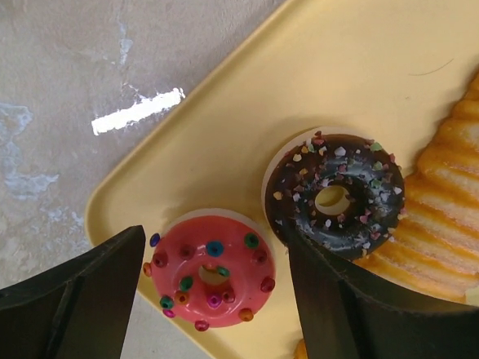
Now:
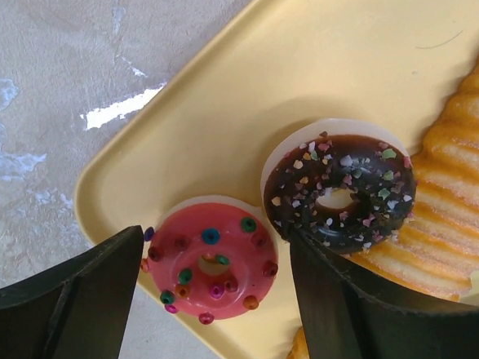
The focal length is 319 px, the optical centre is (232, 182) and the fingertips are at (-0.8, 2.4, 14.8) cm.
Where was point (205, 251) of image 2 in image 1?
[207, 261]
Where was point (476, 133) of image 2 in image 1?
[466, 157]
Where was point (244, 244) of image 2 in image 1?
[245, 258]
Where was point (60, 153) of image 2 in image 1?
[72, 174]
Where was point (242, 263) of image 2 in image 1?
[242, 277]
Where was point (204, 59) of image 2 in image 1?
[209, 84]
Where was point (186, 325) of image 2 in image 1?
[187, 335]
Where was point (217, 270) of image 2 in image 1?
[217, 281]
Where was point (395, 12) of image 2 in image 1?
[388, 40]
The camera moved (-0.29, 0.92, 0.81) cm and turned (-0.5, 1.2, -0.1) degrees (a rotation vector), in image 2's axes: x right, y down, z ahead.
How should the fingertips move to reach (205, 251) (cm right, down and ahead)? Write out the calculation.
Same point in image 1: (207, 261)
Lens distortion: small
Corrected for the turn = (207, 261) rotated by (0.5, -1.2, 0.1) degrees = (200, 258)
Parallax in y = 258 - 251 = 7 px, too small to triangulate
Depth by eye ≈ 14.7 cm
Right of the camera = (x - centre x) * depth / focal length = (205 - 232) * 14.7 / 319 = -1.2 cm
Down from the camera = (y - centre y) * depth / focal length = (251 - 182) * 14.7 / 319 = 3.2 cm
Offset = (right, down, depth) - fingertips = (-1.2, 3.2, 14.7) - (-0.8, 2.4, 14.8) = (-0.4, 0.8, -0.1) cm
Between the fingers? yes
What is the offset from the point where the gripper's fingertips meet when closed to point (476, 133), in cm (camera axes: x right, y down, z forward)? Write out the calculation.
Same point in image 1: (466, 157)
Lens distortion: small
Corrected for the turn = (466, 157) rotated by (0.5, -1.2, 0.1) degrees = (456, 155)
Parallax in y = 155 - 133 = 22 px
Pixels from centre = 155 - 182 = -27 px
Depth = (focal length * move down - pixels from centre * move ahead) / parallax = (319 * 0.92 - (-27) * 0.81) / 22 = (293.48 - (-21.87)) / 22 = 315.35 / 22 = 14.3 cm
Right of the camera ≈ 11.1 cm
Down from the camera ≈ -2.3 cm
Offset = (right, down, depth) - fingertips = (11.1, -2.3, 14.3) - (-0.8, 2.4, 14.8) = (11.9, -4.7, -0.5) cm
Between the fingers? no
